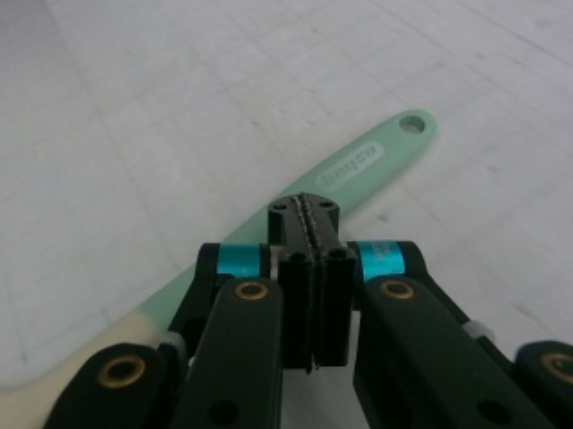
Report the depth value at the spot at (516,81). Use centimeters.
Somewhere near 14.0 centimeters.
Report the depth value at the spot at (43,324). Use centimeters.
Estimated at 10.5 centimeters.
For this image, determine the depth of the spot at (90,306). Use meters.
0.107 meters.
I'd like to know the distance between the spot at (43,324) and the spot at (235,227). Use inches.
~2.4 inches
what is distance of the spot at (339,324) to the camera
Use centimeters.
The depth is 7.5 centimeters.
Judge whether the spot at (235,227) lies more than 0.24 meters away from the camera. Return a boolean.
False
